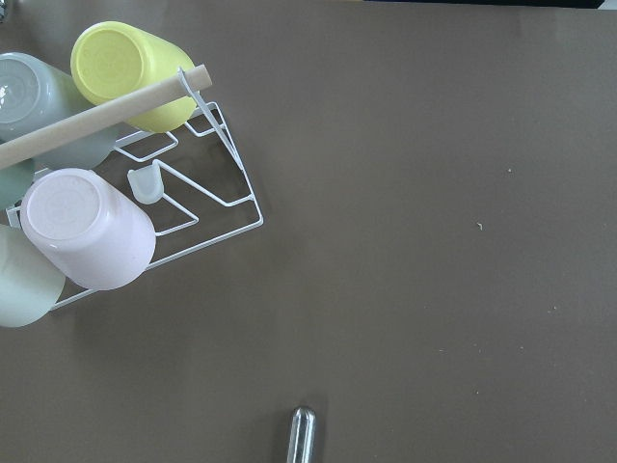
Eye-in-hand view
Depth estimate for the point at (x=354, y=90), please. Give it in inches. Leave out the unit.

17.9

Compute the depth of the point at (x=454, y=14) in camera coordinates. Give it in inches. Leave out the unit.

18.3

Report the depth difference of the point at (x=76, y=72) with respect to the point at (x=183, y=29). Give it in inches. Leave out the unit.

-6.9

